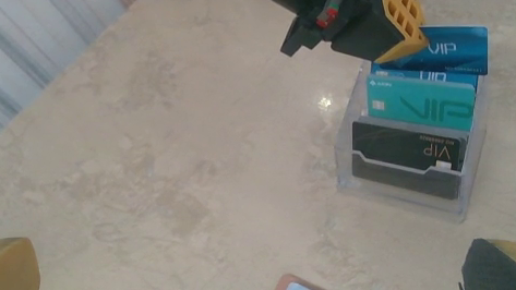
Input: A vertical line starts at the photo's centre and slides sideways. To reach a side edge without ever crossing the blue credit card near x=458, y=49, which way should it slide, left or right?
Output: left
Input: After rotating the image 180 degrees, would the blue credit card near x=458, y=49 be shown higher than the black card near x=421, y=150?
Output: no
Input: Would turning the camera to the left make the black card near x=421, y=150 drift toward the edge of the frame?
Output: yes
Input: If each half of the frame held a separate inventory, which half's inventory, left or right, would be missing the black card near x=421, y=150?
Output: left
